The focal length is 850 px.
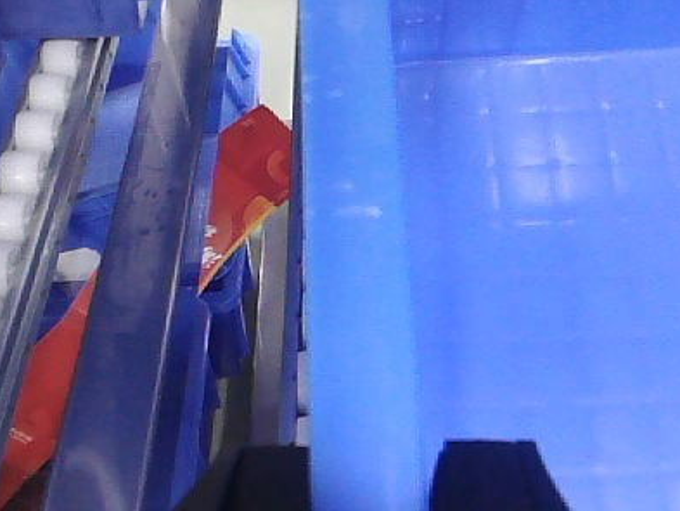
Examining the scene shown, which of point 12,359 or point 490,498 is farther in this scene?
point 12,359

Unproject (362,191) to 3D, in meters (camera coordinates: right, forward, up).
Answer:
(0.003, 0.109, 0.008)

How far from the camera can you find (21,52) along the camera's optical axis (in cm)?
54.9

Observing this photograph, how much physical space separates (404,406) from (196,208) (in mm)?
351

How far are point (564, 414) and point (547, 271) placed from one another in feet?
0.163

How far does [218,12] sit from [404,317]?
473mm

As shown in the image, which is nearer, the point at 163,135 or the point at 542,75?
the point at 542,75

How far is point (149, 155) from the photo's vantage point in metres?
0.443

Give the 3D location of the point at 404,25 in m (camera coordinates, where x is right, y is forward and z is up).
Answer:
(0.023, 0.314, 0.085)

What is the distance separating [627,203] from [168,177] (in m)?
0.234

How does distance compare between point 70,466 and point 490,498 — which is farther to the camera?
point 70,466

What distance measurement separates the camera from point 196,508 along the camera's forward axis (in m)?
0.095

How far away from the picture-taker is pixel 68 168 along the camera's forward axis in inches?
19.96

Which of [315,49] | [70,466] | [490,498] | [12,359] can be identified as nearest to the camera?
[490,498]

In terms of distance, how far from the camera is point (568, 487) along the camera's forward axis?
261 millimetres

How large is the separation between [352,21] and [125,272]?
285 mm

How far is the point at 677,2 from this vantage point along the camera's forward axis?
298 millimetres

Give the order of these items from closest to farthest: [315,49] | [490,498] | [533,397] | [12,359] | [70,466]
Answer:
[490,498] < [315,49] < [533,397] < [70,466] < [12,359]

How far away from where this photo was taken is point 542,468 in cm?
10.1

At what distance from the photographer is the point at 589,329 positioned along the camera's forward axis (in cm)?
27.8

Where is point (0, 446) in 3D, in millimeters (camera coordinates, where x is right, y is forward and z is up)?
(-158, 406, -89)

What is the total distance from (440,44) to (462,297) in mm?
97

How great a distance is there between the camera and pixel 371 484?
0.335 ft
